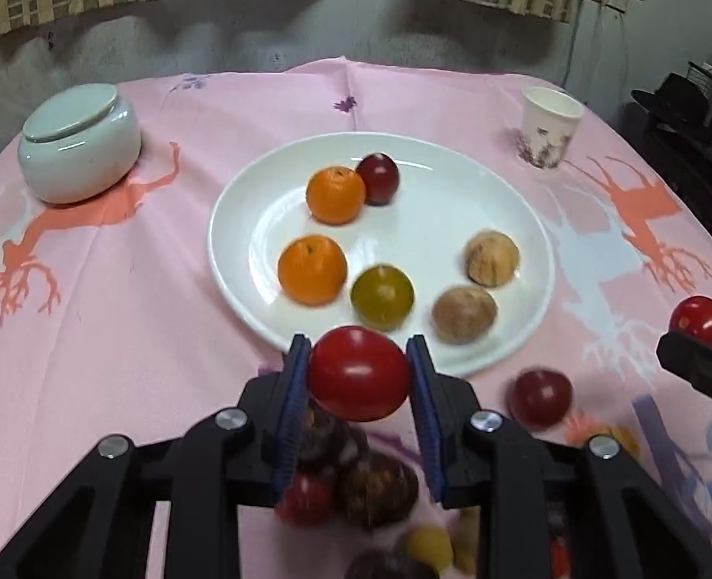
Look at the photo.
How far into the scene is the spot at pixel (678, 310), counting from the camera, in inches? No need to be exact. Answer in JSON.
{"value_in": 5}
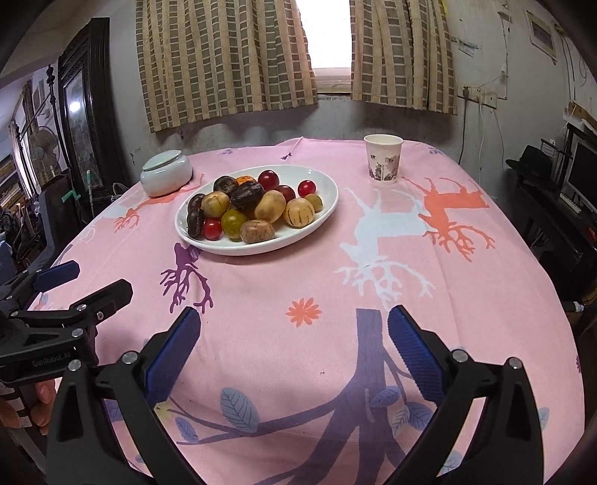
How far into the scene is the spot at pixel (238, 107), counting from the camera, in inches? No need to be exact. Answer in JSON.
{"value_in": 34}
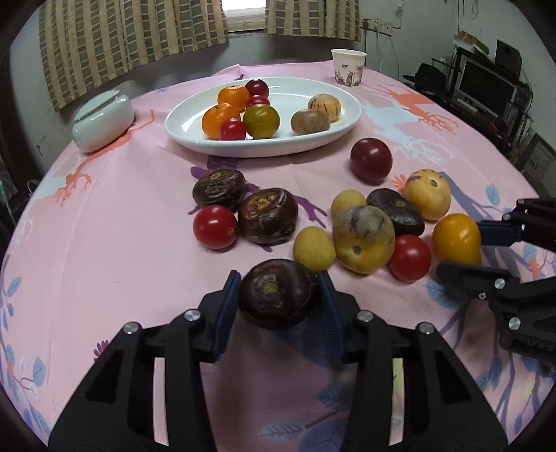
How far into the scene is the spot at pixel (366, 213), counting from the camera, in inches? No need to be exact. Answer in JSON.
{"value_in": 4}
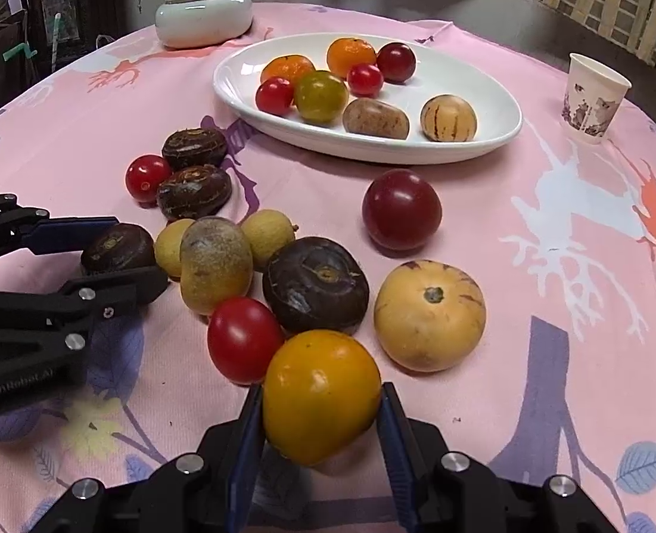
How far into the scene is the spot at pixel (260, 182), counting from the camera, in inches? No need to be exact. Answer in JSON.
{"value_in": 8}
